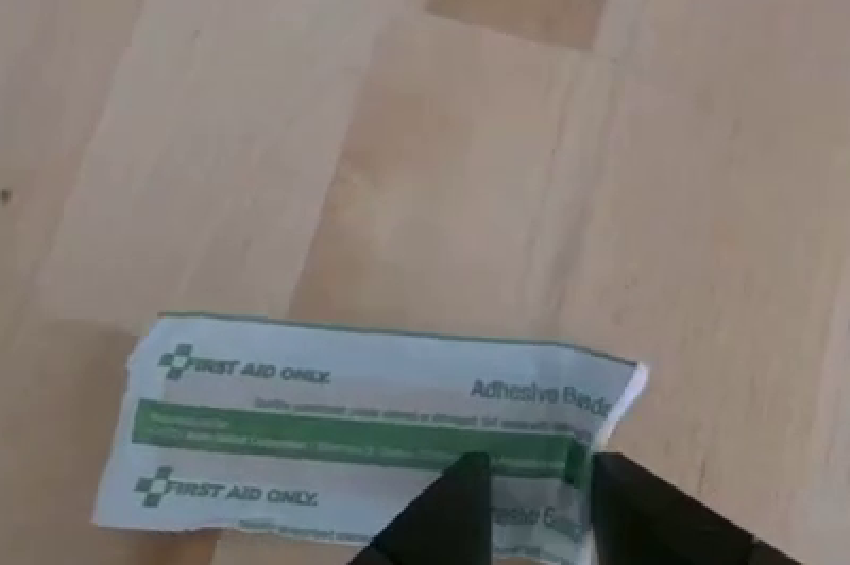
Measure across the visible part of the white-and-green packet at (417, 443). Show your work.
Real size ≈ 5.8 cm
Edges: (122, 412), (587, 461)
Apparent size = √((587 - 122)² + (461 - 412)²) = 468 px
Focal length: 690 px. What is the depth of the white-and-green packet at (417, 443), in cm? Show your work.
Distance = focal length × real size / apparent size = 690 × 5.8 / 468 = 8.6 cm
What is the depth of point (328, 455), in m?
0.084
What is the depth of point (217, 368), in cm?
8.5
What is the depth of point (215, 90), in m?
0.089
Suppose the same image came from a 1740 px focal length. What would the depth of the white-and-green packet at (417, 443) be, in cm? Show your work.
Distance = focal length × real size / apparent size = 1740 × 5.8 / 468 = 21.6 cm
